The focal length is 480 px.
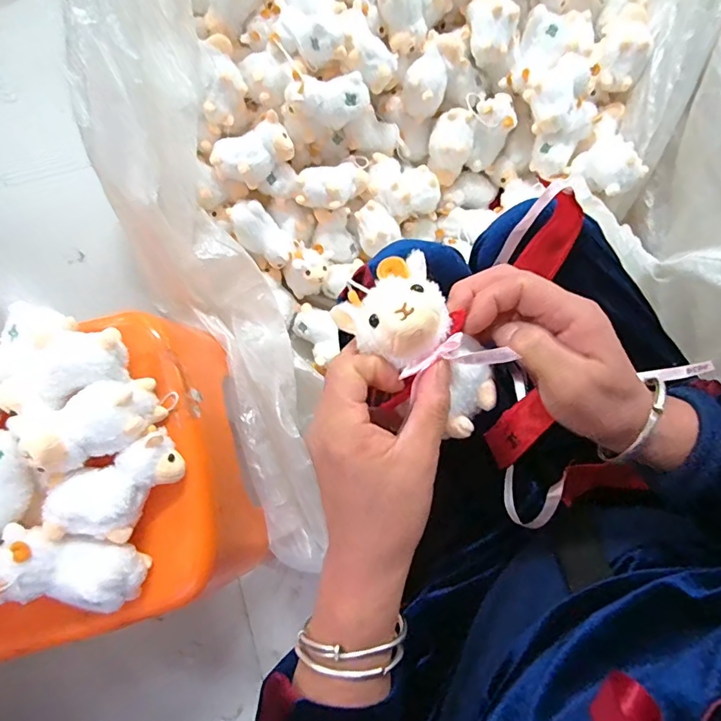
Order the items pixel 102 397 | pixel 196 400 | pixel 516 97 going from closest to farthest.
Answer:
1. pixel 102 397
2. pixel 196 400
3. pixel 516 97

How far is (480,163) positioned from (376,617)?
76.9 centimetres

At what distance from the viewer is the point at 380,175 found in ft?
2.657

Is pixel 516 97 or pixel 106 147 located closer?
pixel 106 147

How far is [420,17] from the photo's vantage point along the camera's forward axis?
2.419 ft

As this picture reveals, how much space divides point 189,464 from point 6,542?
16.1 cm

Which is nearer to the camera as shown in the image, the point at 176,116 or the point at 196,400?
the point at 196,400

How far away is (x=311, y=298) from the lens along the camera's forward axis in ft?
2.761

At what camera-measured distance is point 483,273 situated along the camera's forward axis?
0.302 meters

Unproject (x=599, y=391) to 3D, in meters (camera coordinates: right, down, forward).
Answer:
(0.133, 0.017, 0.267)

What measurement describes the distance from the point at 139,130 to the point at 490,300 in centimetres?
48.9

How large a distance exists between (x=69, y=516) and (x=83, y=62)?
0.480 metres

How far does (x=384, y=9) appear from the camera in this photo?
73.2 cm

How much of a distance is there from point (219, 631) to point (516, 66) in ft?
3.337

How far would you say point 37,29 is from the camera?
0.934 meters

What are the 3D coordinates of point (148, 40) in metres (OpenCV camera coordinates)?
(-0.256, -0.386, 0.580)

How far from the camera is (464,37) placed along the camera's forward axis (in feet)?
2.528

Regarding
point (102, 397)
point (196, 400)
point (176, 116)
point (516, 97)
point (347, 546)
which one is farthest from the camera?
point (516, 97)

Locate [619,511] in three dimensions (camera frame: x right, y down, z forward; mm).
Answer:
(195, 114, 362)

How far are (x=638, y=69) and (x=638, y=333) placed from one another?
559 millimetres

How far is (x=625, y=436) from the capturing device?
286 millimetres

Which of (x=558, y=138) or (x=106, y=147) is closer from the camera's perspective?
(x=106, y=147)

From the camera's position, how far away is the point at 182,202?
2.126 feet
